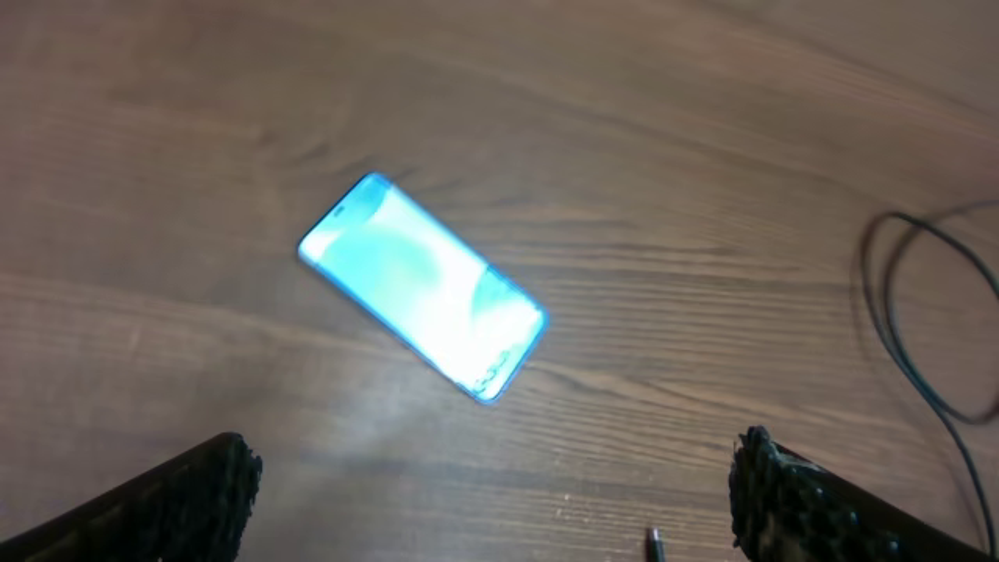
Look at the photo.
Moving straight along its axis, the tool tip reaches the level of the phone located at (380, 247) after 22.8 cm.
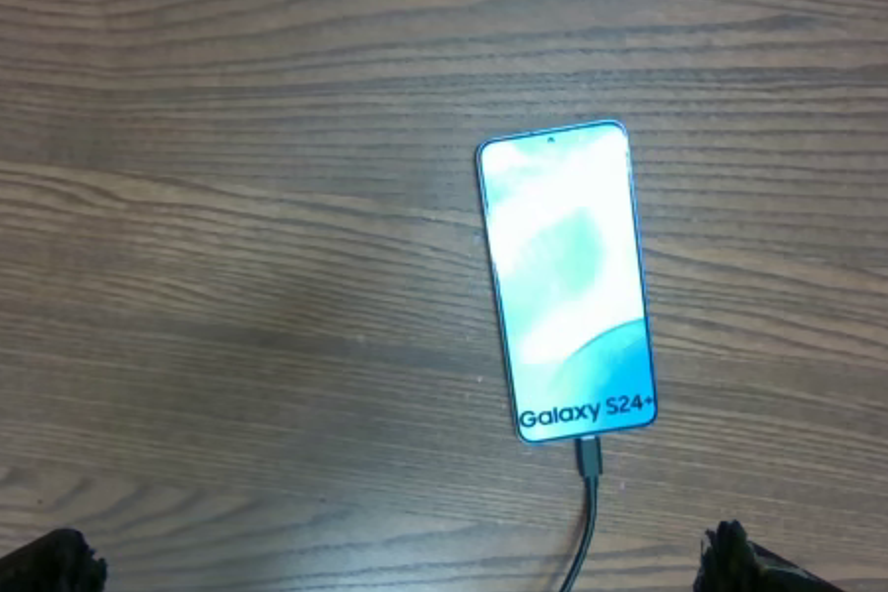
Moving straight along its axis, the tool tip reaches the level of the phone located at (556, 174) after 25.3 cm.
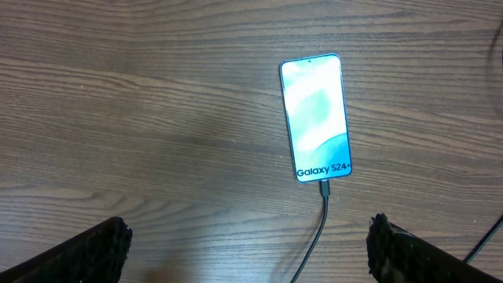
Moving straight along its axis, the tool tip reaches the level of the phone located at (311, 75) after 25.3 cm.
